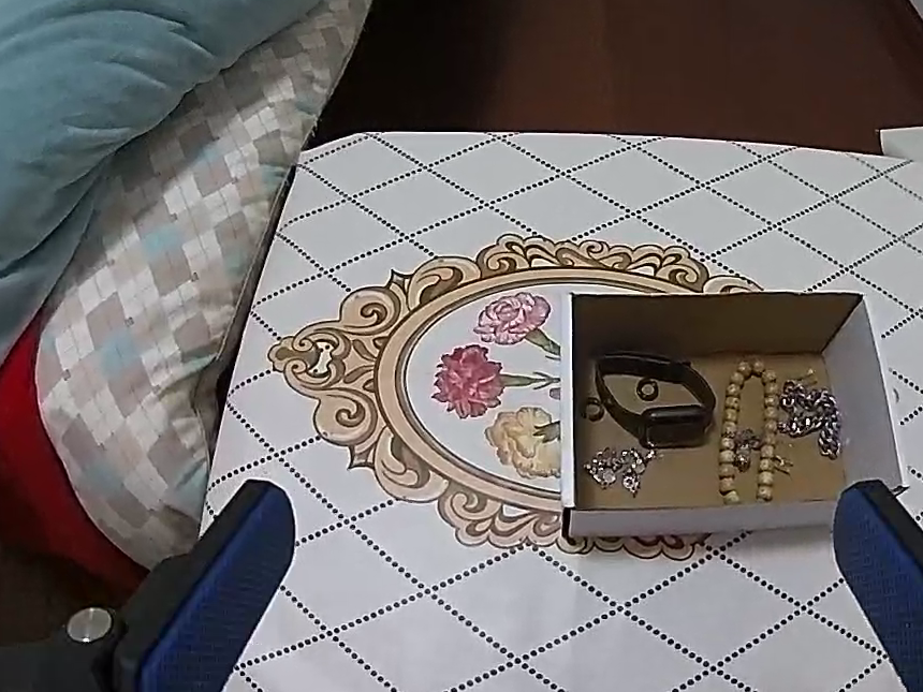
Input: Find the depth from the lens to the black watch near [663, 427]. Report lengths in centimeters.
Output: About 35.7 cm.
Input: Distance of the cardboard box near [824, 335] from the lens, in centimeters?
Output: About 39.1 cm.
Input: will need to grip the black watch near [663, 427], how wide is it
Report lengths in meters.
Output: About 0.069 m.
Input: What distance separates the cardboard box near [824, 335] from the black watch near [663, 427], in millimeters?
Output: About 124 mm.
